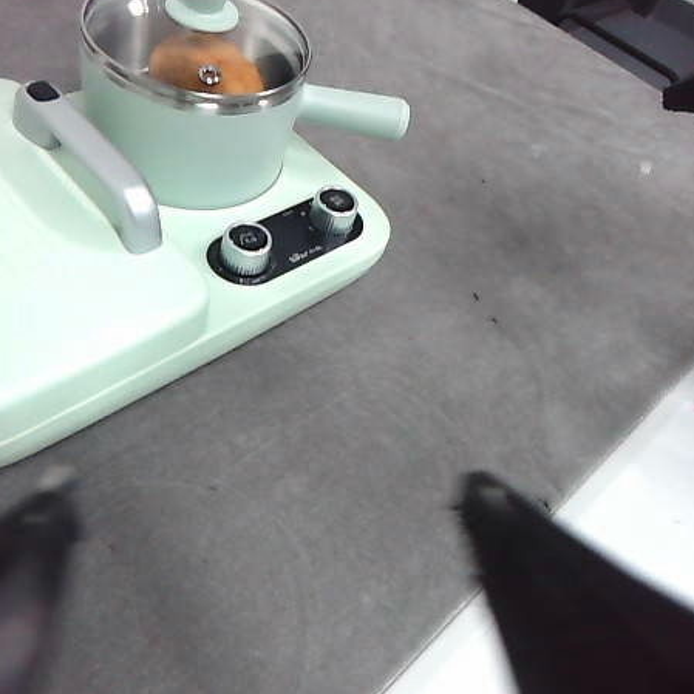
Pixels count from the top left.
[request] Which way must you shift to be aligned with the orange-brown potato: left or right?
[reply] left
[request] From the tips of the fingers, how far is it to the small knob at (x=248, y=241) in cm?
[reply] around 35.6 cm
[request] From the tips of the fingers, how far forward along the approach axis is the orange-brown potato in cm?
[reply] around 39.1 cm
[request] camera view, up or down, to get the fingers pointed at the orange-brown potato
[reply] up
